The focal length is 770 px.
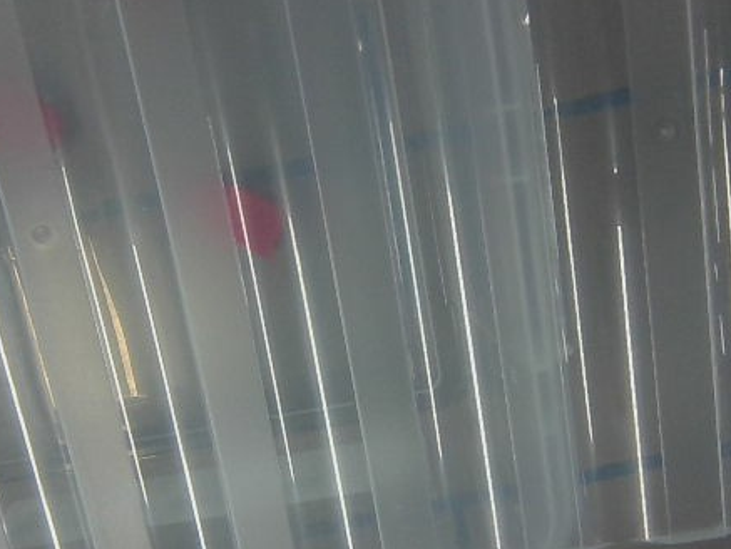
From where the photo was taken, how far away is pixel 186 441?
34.2 cm

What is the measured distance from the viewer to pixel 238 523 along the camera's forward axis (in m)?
0.35

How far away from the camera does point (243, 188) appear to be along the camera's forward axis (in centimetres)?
32.2

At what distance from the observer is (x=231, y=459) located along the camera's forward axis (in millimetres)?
343

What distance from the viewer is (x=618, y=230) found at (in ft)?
1.03
